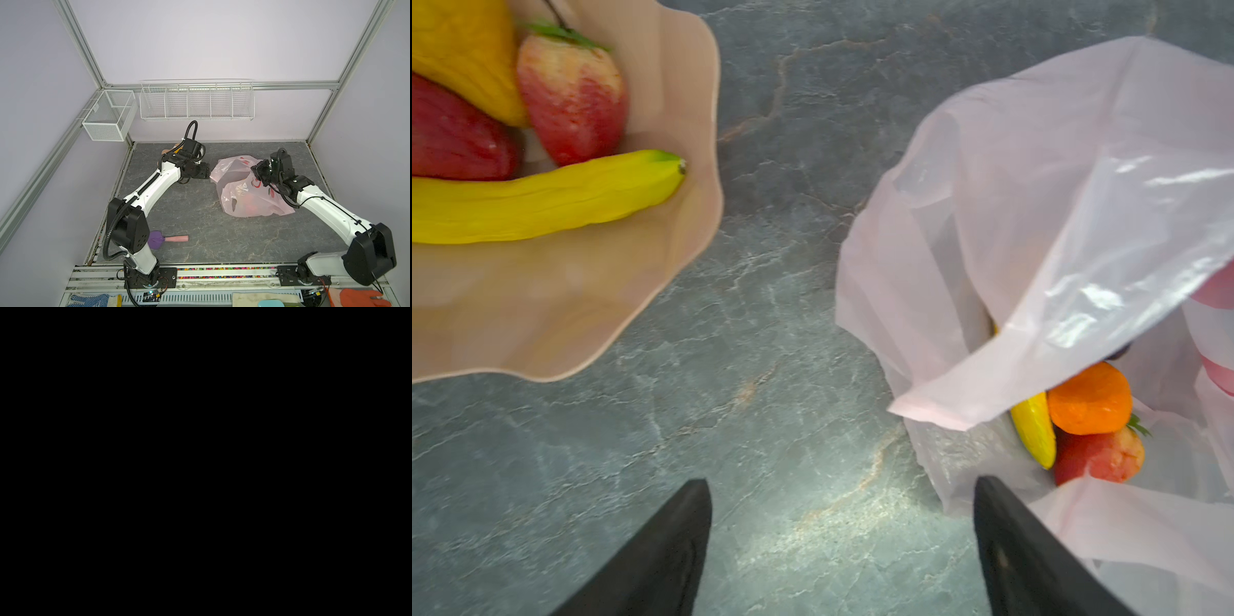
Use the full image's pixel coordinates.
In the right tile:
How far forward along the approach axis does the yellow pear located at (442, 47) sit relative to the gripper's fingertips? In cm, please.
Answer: around 14.7 cm
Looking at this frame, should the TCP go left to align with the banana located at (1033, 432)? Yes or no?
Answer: no
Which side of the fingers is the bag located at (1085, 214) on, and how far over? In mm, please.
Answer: right by 78 mm
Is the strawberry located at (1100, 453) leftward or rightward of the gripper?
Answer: right
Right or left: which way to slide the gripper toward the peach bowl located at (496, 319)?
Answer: left
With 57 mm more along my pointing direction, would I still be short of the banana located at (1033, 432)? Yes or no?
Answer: yes
